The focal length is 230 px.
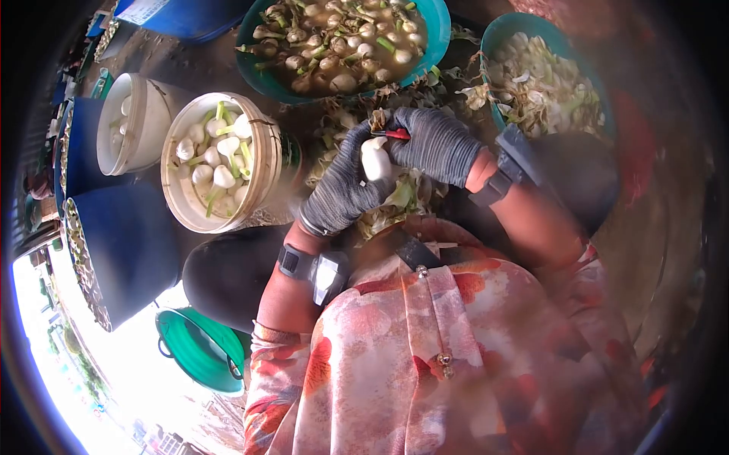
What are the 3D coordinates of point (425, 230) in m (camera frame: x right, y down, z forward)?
(0.083, -0.002, 0.319)

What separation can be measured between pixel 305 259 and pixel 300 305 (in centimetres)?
6.0

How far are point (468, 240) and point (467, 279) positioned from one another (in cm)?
14.2

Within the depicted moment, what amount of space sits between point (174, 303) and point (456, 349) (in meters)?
1.27

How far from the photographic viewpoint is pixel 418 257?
0.26m

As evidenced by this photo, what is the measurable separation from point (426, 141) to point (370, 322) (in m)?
0.19

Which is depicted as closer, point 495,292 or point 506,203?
point 495,292

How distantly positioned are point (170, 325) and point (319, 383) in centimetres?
120.9

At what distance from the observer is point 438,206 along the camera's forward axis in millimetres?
597

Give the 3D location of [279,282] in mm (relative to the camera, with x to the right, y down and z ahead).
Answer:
(-111, 64, 280)

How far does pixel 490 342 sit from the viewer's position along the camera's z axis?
14.7cm

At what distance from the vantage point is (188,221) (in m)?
0.39

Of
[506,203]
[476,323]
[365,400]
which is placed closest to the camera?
[365,400]

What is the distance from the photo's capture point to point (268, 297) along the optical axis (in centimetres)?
28.6

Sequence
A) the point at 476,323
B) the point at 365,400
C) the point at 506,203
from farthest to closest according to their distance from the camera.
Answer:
the point at 506,203, the point at 476,323, the point at 365,400

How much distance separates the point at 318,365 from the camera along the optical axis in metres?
0.18

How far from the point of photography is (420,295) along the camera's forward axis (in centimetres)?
19.5

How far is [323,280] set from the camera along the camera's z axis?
26.8cm

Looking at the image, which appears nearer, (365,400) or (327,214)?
(365,400)

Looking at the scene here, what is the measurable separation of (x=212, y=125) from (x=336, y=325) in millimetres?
485

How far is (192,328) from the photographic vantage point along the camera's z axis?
36.53 inches

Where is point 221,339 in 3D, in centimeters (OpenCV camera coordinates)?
(-58.1, 43.1, 73.1)

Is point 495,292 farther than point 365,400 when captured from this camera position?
Yes
